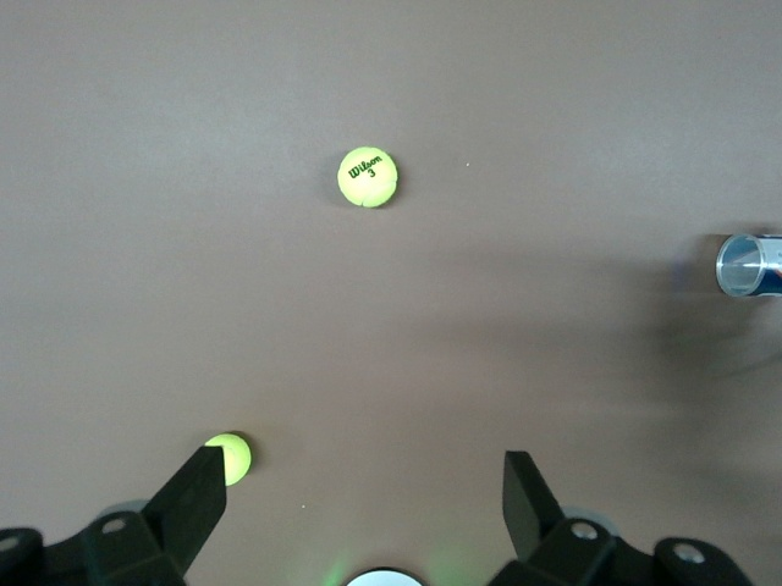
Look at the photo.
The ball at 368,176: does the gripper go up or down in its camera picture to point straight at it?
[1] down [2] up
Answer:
2
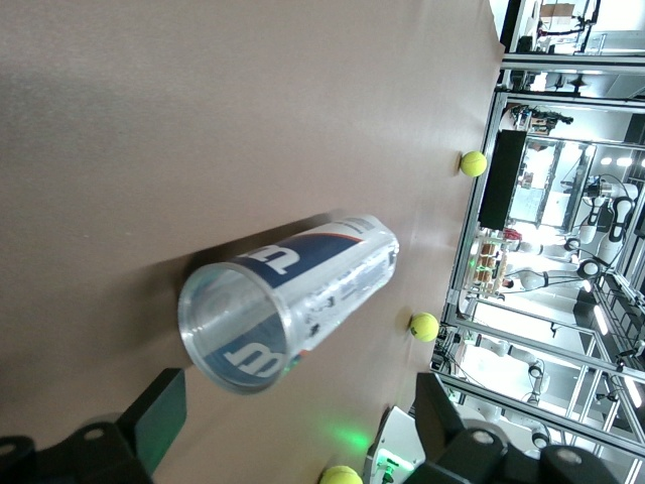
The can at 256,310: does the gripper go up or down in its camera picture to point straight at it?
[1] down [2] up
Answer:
2
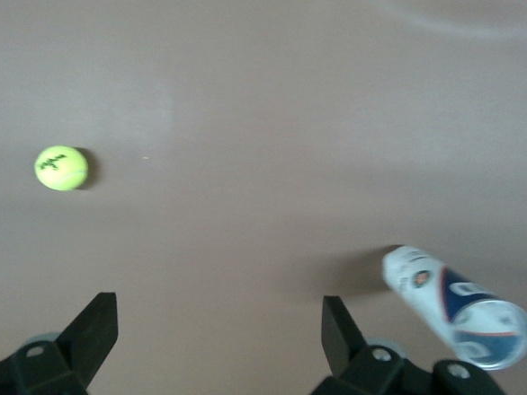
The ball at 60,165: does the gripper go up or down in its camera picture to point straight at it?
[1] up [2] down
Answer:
1
